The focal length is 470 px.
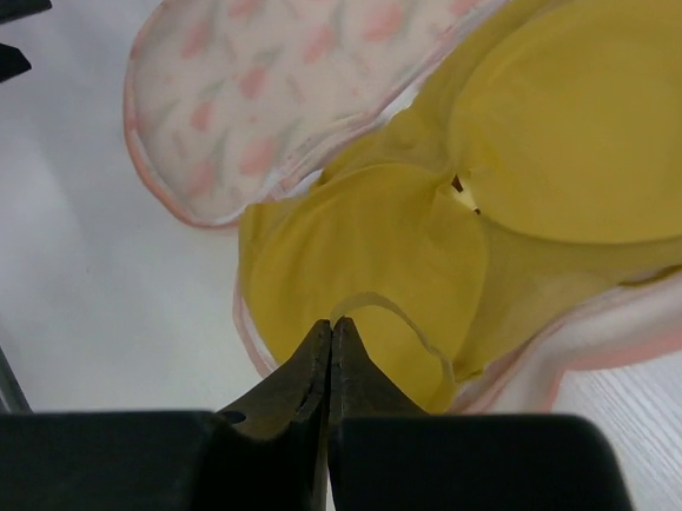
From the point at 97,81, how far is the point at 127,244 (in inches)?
5.30

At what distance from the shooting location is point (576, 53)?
0.685 feet

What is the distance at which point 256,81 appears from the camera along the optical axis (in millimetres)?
318

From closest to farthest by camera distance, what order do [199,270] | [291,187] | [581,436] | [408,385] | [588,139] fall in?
[581,436] < [588,139] < [408,385] < [291,187] < [199,270]

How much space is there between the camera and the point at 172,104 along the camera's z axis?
341mm

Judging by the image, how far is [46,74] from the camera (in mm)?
386

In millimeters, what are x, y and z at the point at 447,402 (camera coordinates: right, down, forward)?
(53, 73, 228)

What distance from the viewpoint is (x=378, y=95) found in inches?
11.16

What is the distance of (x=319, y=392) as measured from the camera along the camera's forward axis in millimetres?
87

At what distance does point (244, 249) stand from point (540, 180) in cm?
15.3

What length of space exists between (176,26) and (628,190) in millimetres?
317

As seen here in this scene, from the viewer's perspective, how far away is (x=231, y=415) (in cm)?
7.4

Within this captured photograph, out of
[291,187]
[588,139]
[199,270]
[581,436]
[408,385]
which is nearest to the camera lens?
[581,436]

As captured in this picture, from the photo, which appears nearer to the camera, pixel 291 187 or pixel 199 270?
pixel 291 187

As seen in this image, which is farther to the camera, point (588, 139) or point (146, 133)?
point (146, 133)

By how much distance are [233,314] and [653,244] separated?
0.765ft

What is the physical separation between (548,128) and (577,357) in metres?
0.117

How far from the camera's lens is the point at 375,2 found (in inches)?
11.49

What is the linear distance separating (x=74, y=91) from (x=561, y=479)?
0.436m

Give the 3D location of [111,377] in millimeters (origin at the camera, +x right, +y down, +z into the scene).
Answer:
(-164, 87, 331)

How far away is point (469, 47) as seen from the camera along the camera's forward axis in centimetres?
24.5

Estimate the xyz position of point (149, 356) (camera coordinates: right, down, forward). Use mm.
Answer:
(-133, 70, 323)

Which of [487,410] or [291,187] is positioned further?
[291,187]
